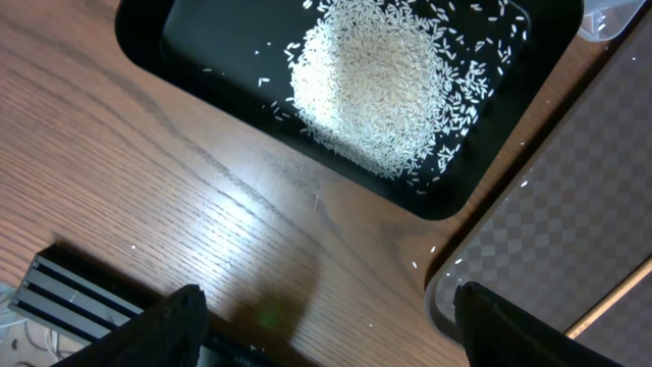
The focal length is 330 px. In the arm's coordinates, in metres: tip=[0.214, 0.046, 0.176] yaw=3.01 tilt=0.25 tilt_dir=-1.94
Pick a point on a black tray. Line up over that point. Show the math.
Black tray: pixel (184, 37)
Where the gripper would land: (314, 176)
Error right in the image ≈ -0.098 m
Error up in the image ≈ 0.109 m
Image right, in the arm's axes = (cos(yaw), sin(yaw)) = (cos(3.01), sin(3.01)) = (-0.991, 0.131)
Image up, in the arm's axes = (-sin(yaw), cos(yaw)) = (-0.131, -0.991)
Move = error right · image right + error up · image up = -0.098 · (-0.991, 0.131) + 0.109 · (-0.131, -0.991) = (0.083, -0.121) m
Target = tip + move = (0.214, 0.046) + (0.083, -0.121) = (0.297, -0.075) m
Distance to move = √(0.083² + (-0.121)²) = 0.147 m
Lined up to begin with (within 0.02 m)? 0.147 ≥ 0.02, so no
